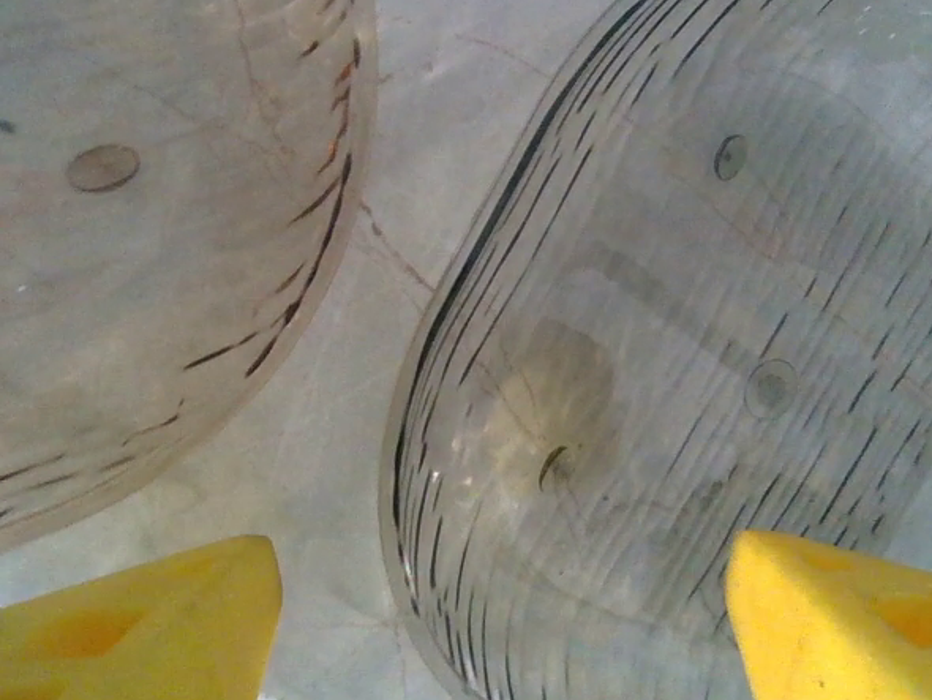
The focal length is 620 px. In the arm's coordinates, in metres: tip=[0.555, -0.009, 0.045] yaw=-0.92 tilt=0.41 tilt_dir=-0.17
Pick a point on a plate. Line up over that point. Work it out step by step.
Plate: at (711, 345)
Going straight down, the gripper lands at: (468, 510)
Gap right in the image ≈ 0.047 m
Gap up in the image ≈ 0.027 m
Image right, in the arm's axes = (cos(yaw), sin(yaw)) = (cos(-0.92), sin(-0.92)) = (0.606, -0.796)
Image up, in the arm's axes = (-sin(yaw), cos(yaw)) = (0.796, 0.606)
Move = gap right × image right + gap up × image up = 0.047 × (0.606, -0.796) + 0.027 × (0.796, 0.606) = (0.050, -0.021) m
New position = tip + move = (0.555, -0.009) + (0.050, -0.021) = (0.605, -0.030) m
Length of the move = √(0.050² + (-0.021)²) = 0.054 m
Lined up to begin with (within 0.02 m)? 0.054 ≥ 0.02, so no
